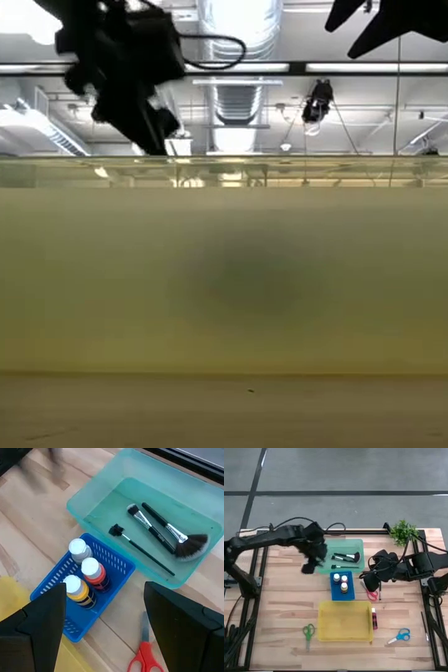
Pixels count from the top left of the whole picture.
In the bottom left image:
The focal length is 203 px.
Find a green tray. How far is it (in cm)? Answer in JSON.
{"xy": [216, 501], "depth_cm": 34.8}
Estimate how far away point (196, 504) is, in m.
0.390
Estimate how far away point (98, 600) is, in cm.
36.3
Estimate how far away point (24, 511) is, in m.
0.498
